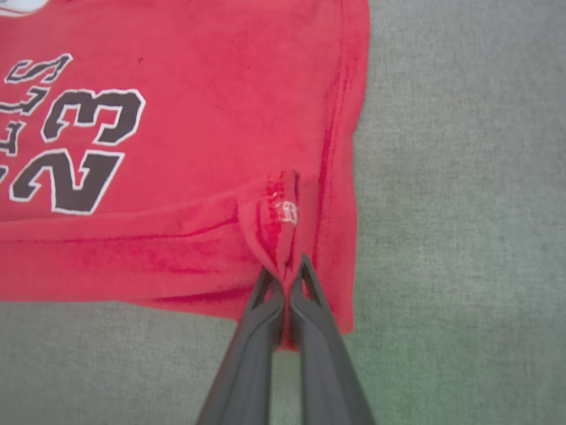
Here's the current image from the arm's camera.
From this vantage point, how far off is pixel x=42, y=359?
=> ~0.179 m.
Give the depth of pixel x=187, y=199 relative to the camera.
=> ~0.157 m.
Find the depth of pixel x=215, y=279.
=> ~0.146 m.
